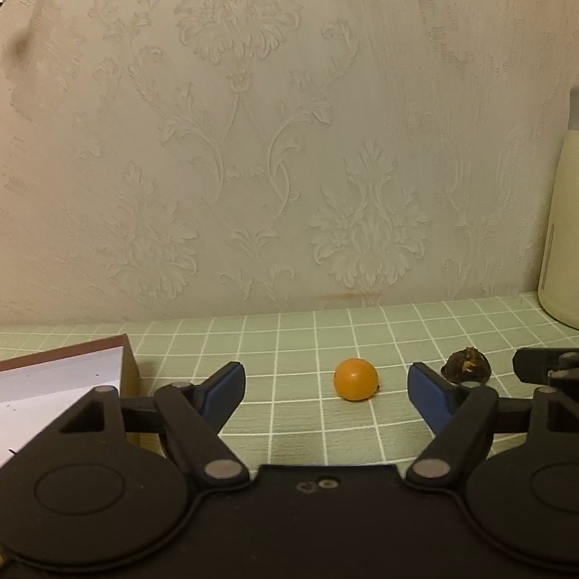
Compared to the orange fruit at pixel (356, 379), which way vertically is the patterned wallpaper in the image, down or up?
Up

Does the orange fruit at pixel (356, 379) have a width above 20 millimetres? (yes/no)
Yes

